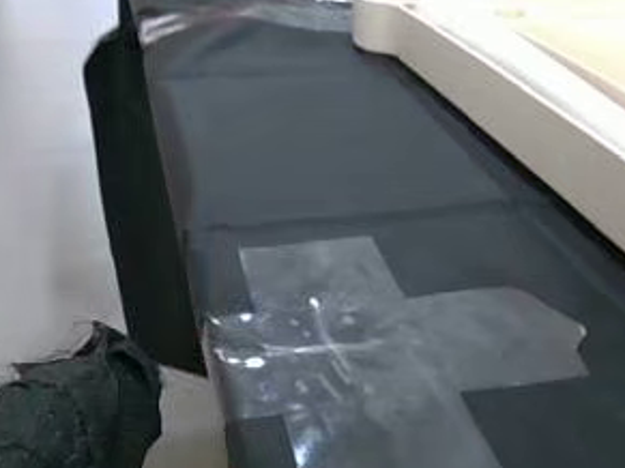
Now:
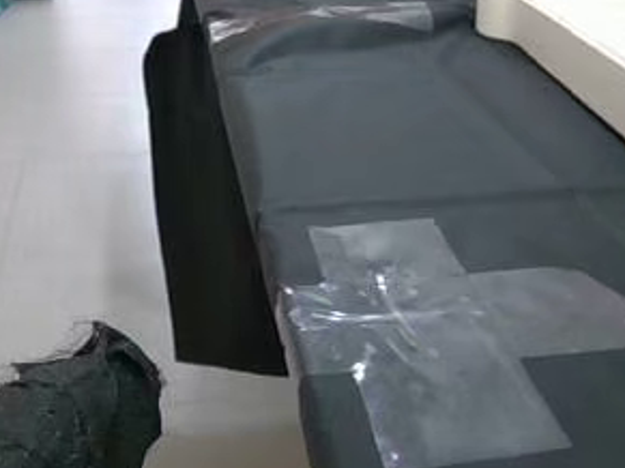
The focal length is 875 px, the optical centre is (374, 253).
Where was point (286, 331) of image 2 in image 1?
[213, 367]
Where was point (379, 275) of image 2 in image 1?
[312, 301]
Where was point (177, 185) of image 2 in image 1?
[117, 188]
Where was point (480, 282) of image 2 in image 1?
[419, 306]
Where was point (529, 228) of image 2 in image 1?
[472, 245]
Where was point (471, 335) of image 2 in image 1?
[409, 368]
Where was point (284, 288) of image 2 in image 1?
[211, 318]
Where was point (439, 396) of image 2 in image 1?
[374, 439]
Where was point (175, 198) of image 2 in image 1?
[116, 201]
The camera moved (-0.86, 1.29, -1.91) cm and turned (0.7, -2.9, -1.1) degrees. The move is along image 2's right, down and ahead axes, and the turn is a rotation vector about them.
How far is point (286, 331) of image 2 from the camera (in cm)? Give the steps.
Match in image 1: (213, 367)
Lens distortion: small
With the camera's turn undone = (213, 367) rotated by (-0.7, 2.9, 1.1) degrees = (256, 374)
Disparity in y = 374 - 331 = 43 px
Pixels from centre = 374 - 253 = 121 px
Depth = (focal length · move down - pixels from centre · move ahead) / disparity = (875 · 1.29 - 121 · (-1.91)) / 43 = (1128.75 - (-231.11)) / 43 = 1359.86 / 43 = 31.6 cm
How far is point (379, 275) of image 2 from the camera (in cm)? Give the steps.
Match in image 1: (312, 301)
Lens distortion: small
With the camera's turn undone = (312, 301) rotated by (-0.7, 2.9, 1.1) degrees = (355, 311)
Disparity in y = 311 - 275 = 36 px
Pixels from centre = 311 - 253 = 58 px
Depth = (focal length · move down - pixels from centre · move ahead) / disparity = (875 · 1.29 - 58 · (-1.91)) / 36 = (1128.75 - (-110.78)) / 36 = 1239.53 / 36 = 34.4 cm
